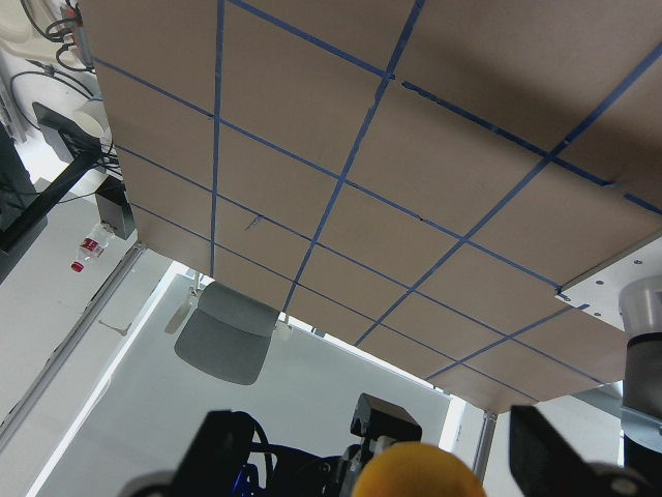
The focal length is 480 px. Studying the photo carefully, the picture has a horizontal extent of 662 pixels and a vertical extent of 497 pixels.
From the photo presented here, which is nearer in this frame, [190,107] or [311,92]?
[311,92]

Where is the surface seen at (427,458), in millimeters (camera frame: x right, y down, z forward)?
(25, 58, 130)

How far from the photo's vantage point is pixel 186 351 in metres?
2.211

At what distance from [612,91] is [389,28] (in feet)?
0.859

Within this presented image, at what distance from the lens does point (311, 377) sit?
7.775 feet

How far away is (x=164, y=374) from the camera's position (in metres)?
2.311

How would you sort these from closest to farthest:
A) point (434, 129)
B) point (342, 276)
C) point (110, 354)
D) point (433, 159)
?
1. point (434, 129)
2. point (433, 159)
3. point (342, 276)
4. point (110, 354)

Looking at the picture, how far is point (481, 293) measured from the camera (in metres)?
0.960

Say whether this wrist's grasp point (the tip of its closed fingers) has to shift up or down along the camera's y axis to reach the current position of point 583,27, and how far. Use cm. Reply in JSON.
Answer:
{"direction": "up", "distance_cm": 28.3}

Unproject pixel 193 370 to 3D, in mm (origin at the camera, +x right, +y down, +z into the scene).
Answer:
(-697, 608, 2330)

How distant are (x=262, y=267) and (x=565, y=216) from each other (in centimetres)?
77.2

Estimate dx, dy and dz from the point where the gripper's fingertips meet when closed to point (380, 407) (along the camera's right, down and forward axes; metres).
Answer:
(0.012, 0.026, 0.095)

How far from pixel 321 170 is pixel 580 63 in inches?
17.23

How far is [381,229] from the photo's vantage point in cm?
91.0

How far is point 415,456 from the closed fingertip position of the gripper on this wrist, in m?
0.031

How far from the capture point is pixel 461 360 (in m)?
1.260

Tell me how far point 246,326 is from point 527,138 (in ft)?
5.984

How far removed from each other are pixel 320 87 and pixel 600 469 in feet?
2.105

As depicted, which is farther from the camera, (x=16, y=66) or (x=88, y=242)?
(x=88, y=242)

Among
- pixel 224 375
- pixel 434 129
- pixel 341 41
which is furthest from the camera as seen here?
pixel 224 375

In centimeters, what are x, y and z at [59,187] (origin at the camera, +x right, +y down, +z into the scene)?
(-67.6, -14.0, 116.2)

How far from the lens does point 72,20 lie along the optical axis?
2.739 ft

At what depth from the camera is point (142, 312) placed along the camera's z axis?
2395mm

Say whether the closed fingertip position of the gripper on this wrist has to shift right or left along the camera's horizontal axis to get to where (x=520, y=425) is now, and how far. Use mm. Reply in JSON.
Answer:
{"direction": "right", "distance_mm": 39}

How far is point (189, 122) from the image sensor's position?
862 mm

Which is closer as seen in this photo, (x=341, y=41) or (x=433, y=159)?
(x=341, y=41)

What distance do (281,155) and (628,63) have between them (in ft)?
1.741
